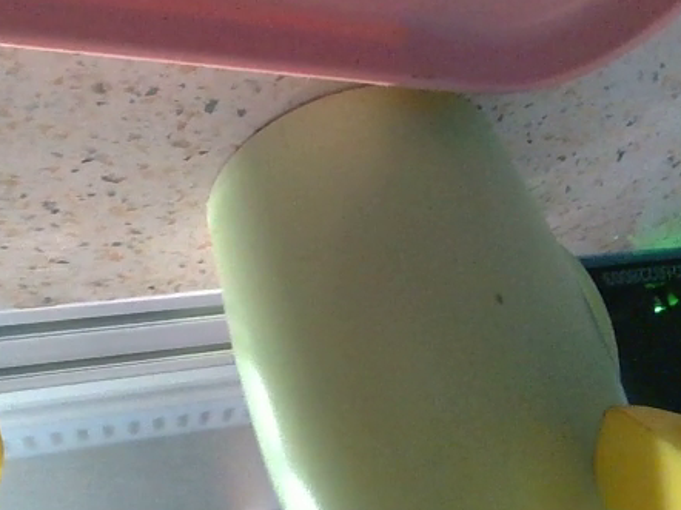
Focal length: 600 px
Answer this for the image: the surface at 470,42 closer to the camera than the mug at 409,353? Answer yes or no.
No
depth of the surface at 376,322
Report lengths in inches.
4.2 in
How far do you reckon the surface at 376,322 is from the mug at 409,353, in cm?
0.8 cm
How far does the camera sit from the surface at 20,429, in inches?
9.6 in
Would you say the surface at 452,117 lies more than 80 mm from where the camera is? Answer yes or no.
Yes
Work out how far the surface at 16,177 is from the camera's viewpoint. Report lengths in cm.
12.9 cm
